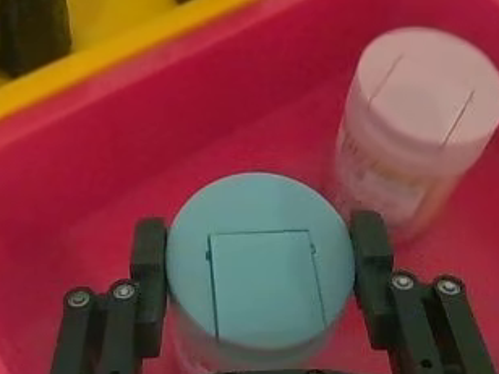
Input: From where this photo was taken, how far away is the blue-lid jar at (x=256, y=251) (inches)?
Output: 6.1
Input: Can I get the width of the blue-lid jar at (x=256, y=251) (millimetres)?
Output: 46
